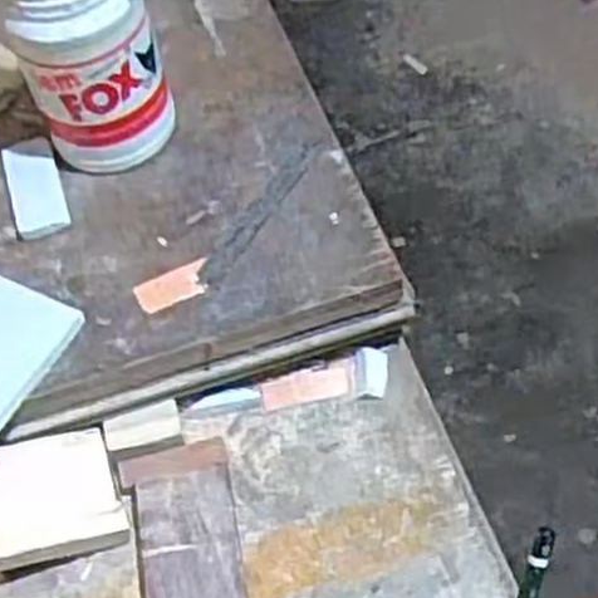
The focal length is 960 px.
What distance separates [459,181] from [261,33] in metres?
1.11

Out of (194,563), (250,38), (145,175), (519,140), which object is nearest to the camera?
(194,563)

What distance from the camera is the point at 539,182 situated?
174.1 cm

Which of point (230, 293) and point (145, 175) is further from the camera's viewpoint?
point (145, 175)

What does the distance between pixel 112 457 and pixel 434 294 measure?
112.1 cm

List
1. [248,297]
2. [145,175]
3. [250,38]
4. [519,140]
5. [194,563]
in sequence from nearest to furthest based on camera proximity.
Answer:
1. [194,563]
2. [248,297]
3. [145,175]
4. [250,38]
5. [519,140]

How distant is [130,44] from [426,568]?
0.33 meters

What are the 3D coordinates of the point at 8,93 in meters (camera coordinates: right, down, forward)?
(-0.189, -0.130, 0.652)

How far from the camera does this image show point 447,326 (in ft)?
5.12

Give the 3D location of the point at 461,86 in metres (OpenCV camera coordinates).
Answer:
(0.301, -0.385, 1.882)

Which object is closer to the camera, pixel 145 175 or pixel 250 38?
pixel 145 175

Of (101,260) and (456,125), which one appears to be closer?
(101,260)

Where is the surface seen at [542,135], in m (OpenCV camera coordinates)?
(0.432, -0.283, 1.792)

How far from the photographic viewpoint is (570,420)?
4.708ft

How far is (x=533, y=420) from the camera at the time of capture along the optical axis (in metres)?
1.44

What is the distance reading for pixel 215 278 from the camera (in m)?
0.56

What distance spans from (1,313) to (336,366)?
7.59 inches

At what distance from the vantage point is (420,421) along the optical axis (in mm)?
549

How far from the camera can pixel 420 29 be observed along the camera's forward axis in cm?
197.1

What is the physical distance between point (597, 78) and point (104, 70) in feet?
4.83

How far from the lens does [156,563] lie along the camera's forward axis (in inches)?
19.25

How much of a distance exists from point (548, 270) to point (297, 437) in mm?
1143

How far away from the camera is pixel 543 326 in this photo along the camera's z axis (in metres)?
1.54
